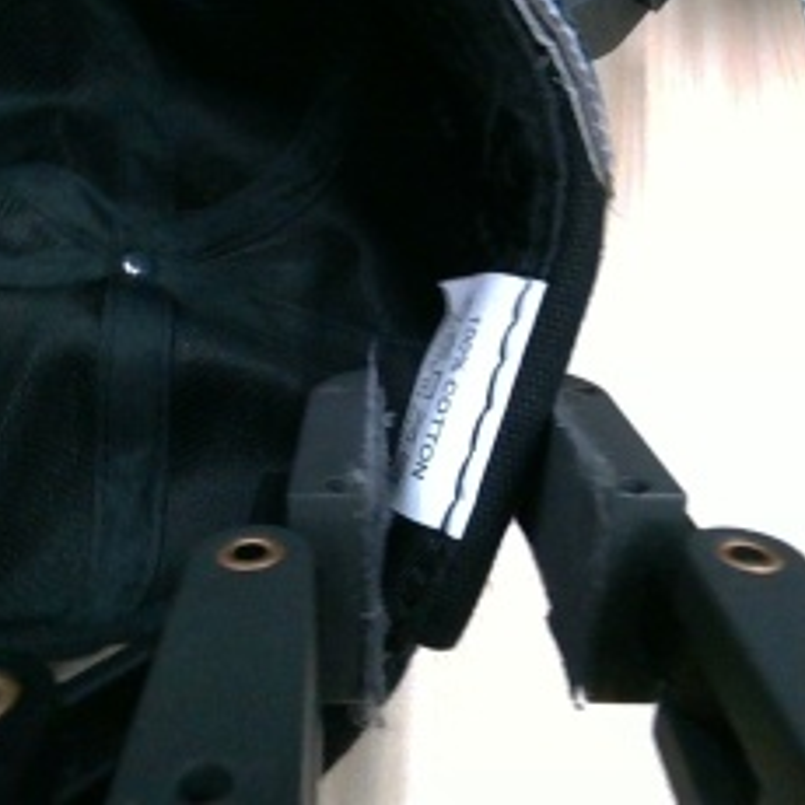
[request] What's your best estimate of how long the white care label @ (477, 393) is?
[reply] 3.3 cm.
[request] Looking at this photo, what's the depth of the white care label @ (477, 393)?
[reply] 9.4 cm.
